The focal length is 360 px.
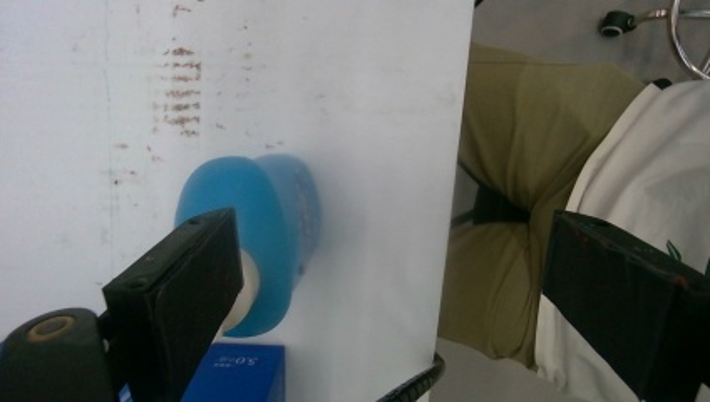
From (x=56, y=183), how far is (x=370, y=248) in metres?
0.258

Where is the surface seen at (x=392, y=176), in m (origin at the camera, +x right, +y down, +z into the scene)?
(0.031, -0.021, 0.300)

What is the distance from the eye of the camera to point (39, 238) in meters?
0.293

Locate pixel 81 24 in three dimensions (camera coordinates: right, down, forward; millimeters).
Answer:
(-207, -135, 273)

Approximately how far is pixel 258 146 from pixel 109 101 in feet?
0.391

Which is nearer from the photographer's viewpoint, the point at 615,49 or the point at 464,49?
the point at 464,49

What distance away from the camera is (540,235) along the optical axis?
1.401 ft

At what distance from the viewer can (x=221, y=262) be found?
8.9 cm

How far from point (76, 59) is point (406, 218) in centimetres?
28.6

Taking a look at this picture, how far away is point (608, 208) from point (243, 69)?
0.362 metres

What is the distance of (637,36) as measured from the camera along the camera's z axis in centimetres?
103.1

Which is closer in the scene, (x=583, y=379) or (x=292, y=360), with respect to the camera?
(x=292, y=360)

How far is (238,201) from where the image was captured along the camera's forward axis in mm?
145

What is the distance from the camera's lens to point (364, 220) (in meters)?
0.304

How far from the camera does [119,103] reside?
11.07 inches

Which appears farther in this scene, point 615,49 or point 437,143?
point 615,49

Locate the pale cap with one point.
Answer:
(245,290)

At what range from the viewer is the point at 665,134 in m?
0.343
